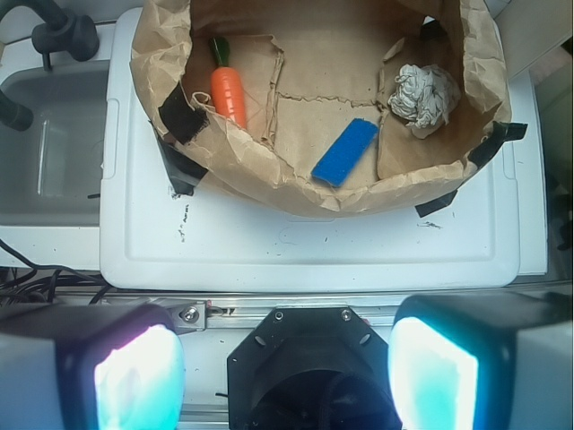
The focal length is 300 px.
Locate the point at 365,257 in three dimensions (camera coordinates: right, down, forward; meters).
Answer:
(0.088, 0.036, 0.280)

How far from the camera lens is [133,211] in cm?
29.2

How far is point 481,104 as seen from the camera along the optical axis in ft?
0.62

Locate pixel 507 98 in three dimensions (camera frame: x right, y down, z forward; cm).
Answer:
(15.2, -7.8, 17.8)

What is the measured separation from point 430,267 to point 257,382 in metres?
0.19

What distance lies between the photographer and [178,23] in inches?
7.47

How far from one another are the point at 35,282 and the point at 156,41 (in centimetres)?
27.6

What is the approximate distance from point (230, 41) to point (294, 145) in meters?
0.12

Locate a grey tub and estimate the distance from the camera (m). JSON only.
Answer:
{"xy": [44, 152], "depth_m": 0.349}

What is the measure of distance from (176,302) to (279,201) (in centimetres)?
16.6

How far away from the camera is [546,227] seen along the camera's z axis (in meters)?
0.28

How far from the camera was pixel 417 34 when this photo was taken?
0.929 ft

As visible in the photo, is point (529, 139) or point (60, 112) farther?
point (60, 112)

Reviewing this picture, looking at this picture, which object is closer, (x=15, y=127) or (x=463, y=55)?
(x=463, y=55)

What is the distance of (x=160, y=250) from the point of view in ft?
0.95

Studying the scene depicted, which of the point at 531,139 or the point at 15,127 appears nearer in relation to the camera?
the point at 531,139

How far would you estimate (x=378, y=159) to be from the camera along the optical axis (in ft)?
0.91

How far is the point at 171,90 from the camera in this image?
0.17 m
